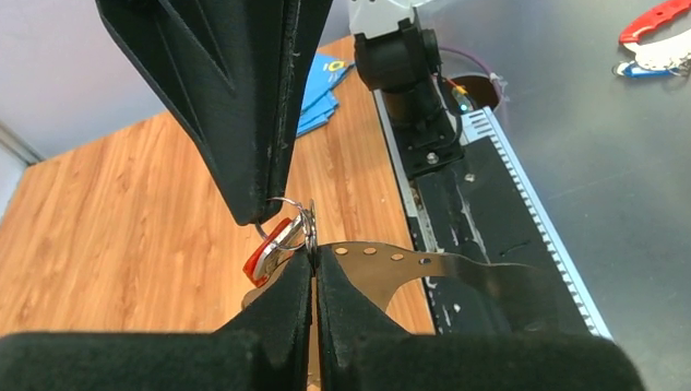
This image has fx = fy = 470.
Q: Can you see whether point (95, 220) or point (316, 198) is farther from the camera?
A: point (95, 220)
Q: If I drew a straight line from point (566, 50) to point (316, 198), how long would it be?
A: 35.8 cm
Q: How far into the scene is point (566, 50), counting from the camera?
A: 59.5 cm
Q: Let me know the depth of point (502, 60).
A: 62.4 cm
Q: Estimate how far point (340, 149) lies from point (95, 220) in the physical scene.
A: 40.9 cm
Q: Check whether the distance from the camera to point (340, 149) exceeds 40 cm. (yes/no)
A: yes
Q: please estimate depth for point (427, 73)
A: 50.7 cm
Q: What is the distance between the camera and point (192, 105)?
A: 13.2 cm
